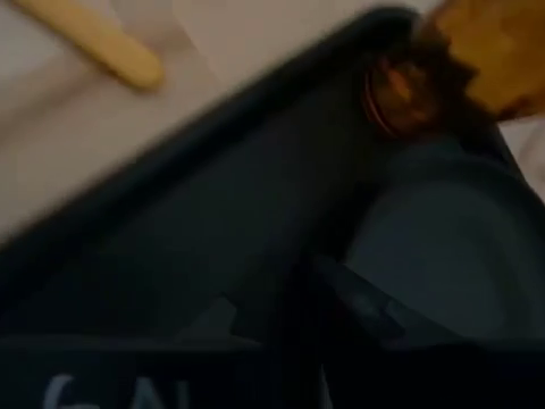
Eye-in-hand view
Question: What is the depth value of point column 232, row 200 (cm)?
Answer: Approx. 20.1 cm.

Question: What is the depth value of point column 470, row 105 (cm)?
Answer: Approx. 19.9 cm.

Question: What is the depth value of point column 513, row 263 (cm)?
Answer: Approx. 28.1 cm.

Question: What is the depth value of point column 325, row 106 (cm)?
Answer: Approx. 23.5 cm.

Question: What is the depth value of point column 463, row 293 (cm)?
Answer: Approx. 25.8 cm.

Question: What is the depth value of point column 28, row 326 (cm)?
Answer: Approx. 15.2 cm.

